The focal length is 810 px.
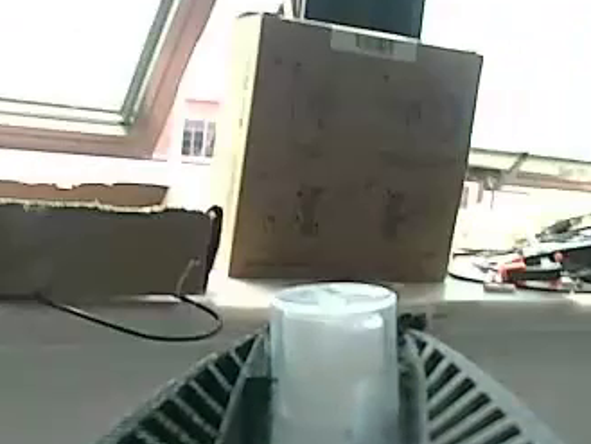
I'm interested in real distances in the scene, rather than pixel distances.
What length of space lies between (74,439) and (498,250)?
17.38 inches

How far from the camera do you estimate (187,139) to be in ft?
3.245

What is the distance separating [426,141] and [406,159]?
0.021m

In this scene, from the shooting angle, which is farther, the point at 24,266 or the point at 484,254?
the point at 484,254

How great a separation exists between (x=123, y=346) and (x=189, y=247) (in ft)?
0.303

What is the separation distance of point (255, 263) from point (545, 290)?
23.1 cm

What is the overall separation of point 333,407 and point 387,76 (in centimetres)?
47.1

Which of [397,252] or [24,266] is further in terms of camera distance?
[397,252]

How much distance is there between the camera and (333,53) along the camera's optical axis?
555 millimetres

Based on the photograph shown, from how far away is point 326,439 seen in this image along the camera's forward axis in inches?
4.94

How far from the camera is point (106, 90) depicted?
95.6 centimetres

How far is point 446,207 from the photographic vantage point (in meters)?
0.611

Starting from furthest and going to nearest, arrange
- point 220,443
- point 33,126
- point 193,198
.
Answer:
point 33,126, point 193,198, point 220,443

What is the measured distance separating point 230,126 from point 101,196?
0.341 feet

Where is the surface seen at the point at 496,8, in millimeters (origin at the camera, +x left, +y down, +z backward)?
(-249, -264, -1004)

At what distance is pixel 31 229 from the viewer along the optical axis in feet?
1.333

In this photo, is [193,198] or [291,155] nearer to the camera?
[193,198]

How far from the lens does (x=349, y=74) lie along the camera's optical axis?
56.2cm

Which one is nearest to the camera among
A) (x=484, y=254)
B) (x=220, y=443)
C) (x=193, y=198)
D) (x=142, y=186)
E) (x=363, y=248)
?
(x=220, y=443)

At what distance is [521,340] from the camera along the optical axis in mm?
617

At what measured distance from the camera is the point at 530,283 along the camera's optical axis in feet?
2.061

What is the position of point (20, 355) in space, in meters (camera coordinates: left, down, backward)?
(0.152, 0.074, -0.452)

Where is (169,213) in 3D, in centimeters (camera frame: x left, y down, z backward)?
(6.5, -0.5, -42.0)
